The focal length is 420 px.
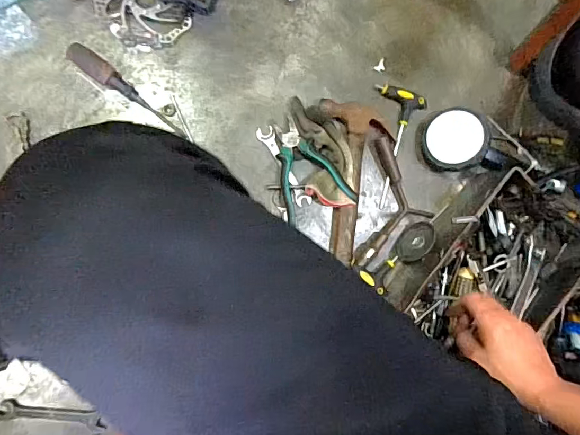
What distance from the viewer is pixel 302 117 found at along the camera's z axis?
690mm

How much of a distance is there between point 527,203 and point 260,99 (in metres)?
0.500

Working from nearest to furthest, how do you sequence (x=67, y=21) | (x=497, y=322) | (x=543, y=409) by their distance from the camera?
1. (x=543, y=409)
2. (x=497, y=322)
3. (x=67, y=21)

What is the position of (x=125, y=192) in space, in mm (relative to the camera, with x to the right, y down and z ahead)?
(-82, -14, 215)

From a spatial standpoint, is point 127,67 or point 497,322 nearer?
point 497,322

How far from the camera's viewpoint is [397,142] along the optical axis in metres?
0.710

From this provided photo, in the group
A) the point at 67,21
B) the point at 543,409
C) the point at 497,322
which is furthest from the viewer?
the point at 67,21

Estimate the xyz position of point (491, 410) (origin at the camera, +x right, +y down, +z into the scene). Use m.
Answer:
(0.133, 0.126, 0.281)

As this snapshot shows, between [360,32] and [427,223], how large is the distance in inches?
13.86

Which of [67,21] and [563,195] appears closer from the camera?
[67,21]

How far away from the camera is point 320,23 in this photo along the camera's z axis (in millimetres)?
706

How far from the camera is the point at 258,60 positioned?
2.289 feet

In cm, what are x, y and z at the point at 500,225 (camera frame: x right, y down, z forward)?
(35.2, 1.2, 68.6)

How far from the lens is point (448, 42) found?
2.413ft

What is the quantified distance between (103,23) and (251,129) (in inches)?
11.27

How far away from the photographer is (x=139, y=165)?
0.219 m

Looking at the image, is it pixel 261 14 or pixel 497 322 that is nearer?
pixel 497 322

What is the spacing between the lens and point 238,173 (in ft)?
2.337

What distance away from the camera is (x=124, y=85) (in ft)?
2.218

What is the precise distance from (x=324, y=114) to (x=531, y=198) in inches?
15.39

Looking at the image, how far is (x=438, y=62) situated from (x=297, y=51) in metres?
0.259

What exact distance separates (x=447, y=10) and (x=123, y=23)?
1.843ft

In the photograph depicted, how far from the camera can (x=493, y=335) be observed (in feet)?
1.587
